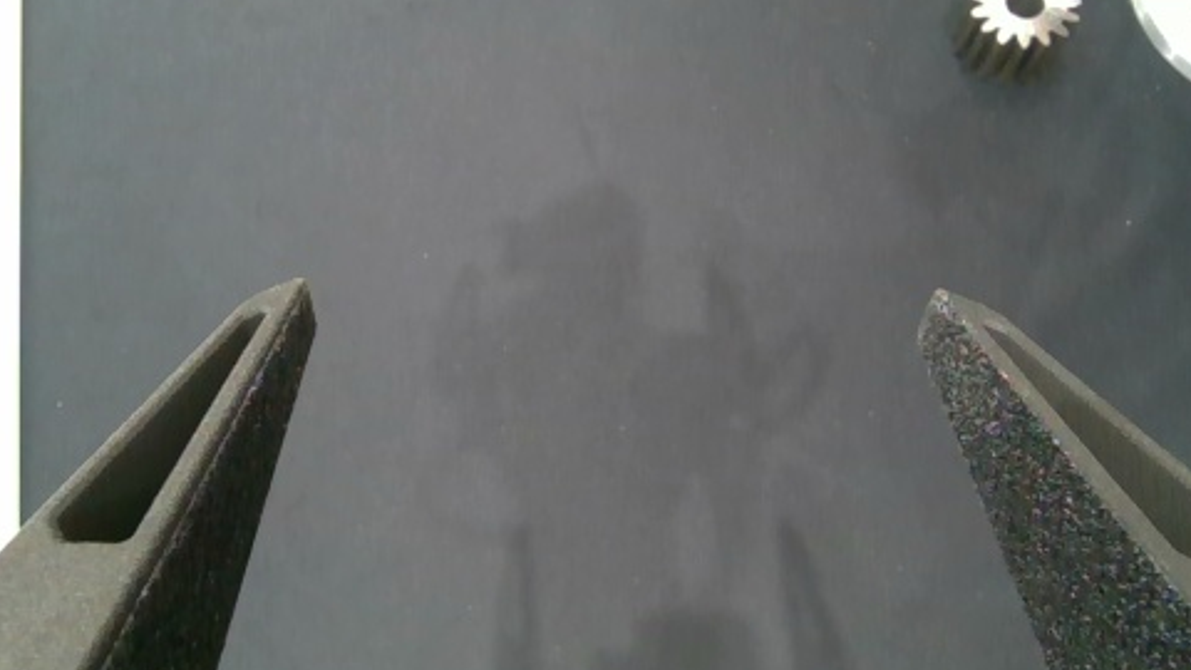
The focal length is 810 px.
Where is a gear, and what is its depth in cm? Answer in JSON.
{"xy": [1016, 23], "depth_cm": 32.3}
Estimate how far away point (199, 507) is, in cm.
8.2
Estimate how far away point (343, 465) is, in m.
0.339
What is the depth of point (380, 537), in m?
0.328
